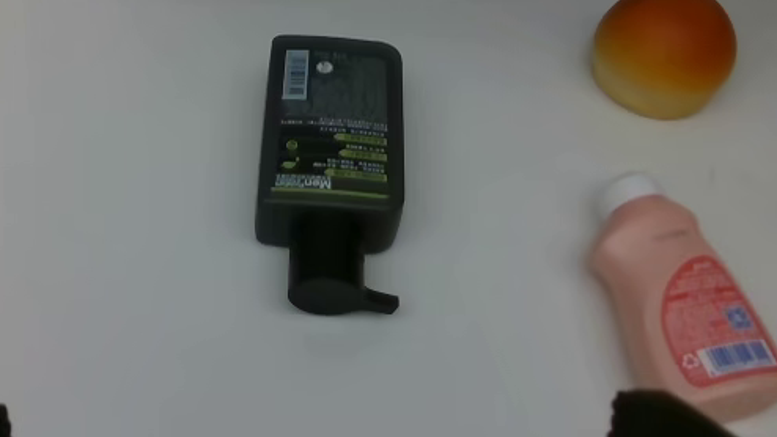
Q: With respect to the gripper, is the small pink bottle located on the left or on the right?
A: Right.
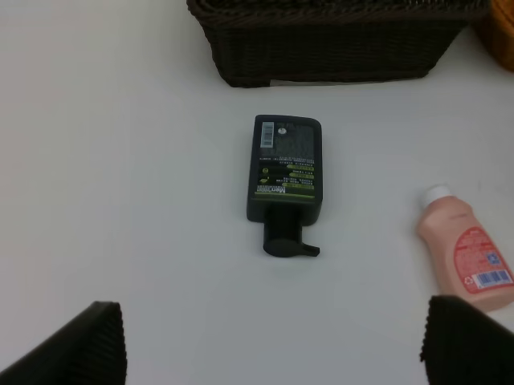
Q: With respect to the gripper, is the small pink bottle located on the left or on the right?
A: Right.
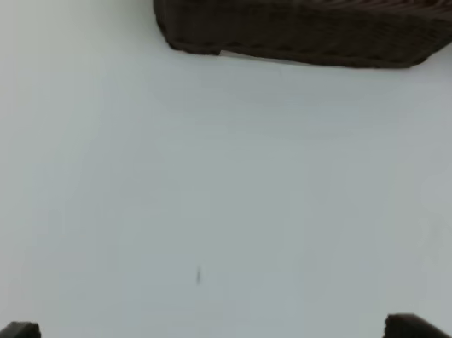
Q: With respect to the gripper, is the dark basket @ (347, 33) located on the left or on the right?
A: Right.
